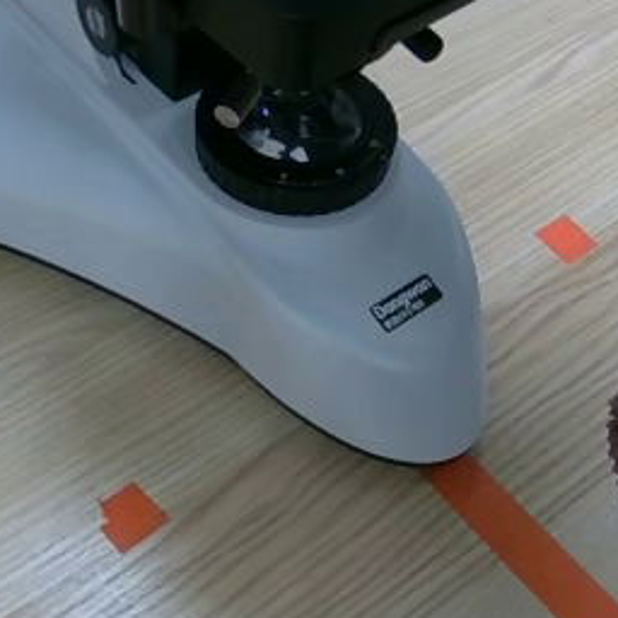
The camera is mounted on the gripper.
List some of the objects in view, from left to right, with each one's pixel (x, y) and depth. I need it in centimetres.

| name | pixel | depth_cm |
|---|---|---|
| orange tape | [131, 515] | 31.9 |
| orange tape | [566, 237] | 39.2 |

